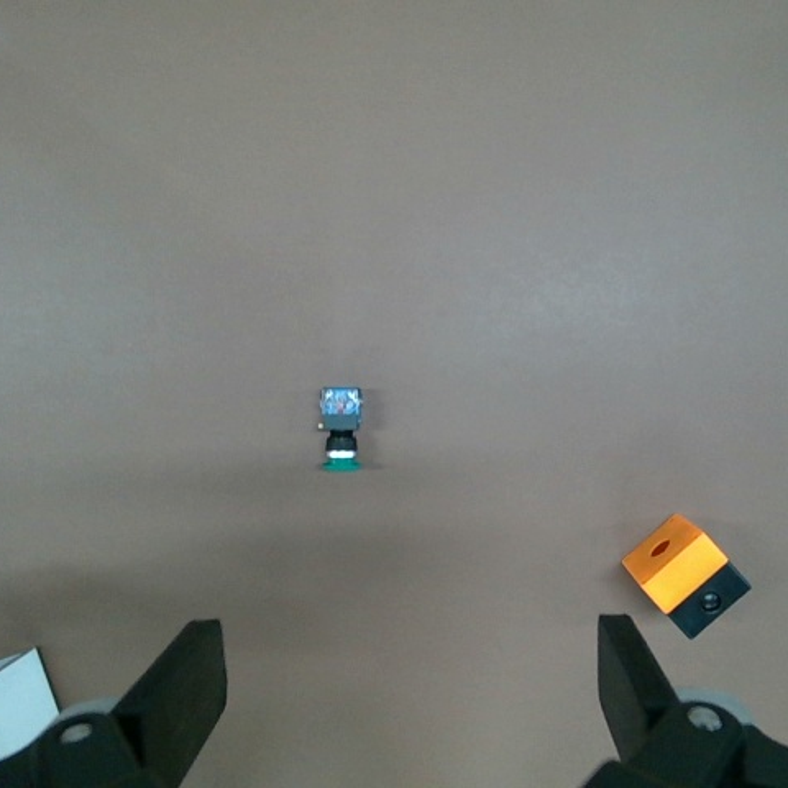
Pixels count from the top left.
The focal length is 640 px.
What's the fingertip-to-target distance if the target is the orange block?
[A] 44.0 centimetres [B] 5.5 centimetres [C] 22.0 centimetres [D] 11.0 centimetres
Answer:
[A] 44.0 centimetres
